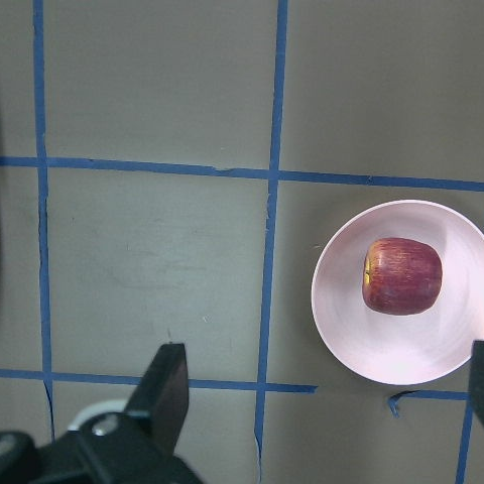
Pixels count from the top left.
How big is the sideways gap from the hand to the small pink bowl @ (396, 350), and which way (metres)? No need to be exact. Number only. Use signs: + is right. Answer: 0.09
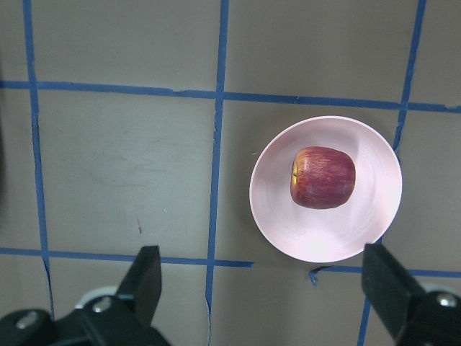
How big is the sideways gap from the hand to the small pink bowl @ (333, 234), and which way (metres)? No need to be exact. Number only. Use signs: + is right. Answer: 0.12
